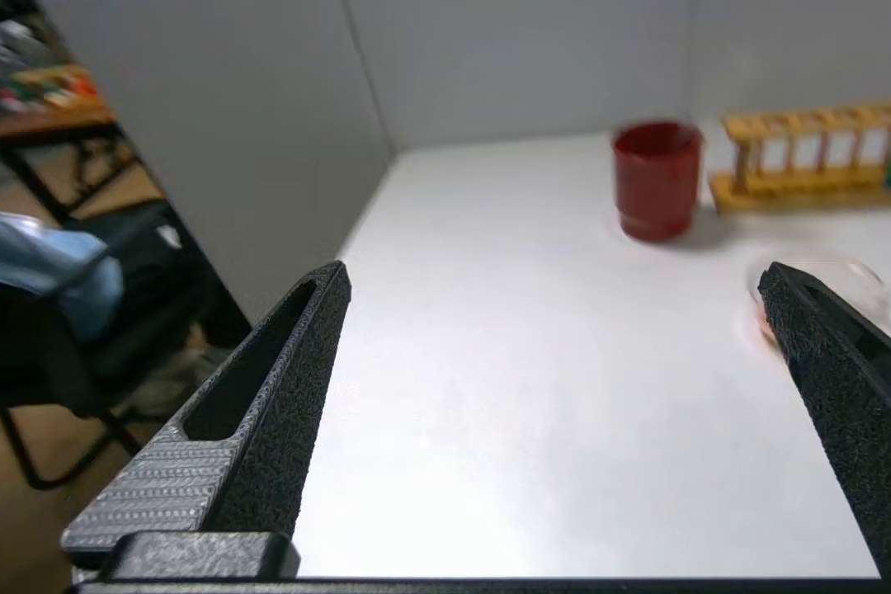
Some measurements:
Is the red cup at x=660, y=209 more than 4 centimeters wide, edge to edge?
yes

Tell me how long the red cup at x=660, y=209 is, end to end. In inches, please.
4.5 inches

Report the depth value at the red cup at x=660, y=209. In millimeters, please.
480 millimeters

